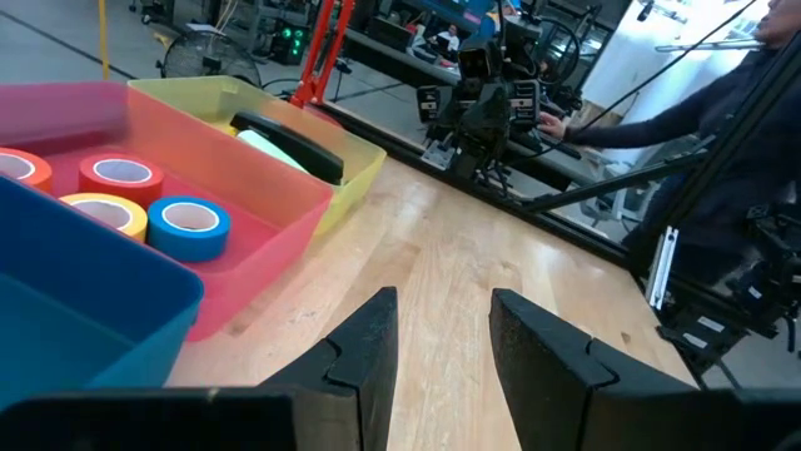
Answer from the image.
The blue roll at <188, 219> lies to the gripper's left.
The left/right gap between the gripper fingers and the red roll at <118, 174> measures 26.3 cm to the left.
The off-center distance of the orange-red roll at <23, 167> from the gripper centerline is 30.5 cm to the left.
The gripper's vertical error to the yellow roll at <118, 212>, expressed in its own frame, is 3.7 cm down.
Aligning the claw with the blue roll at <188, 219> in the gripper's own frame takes 19.5 cm to the left and 5.4 cm down.
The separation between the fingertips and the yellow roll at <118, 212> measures 30.5 cm.
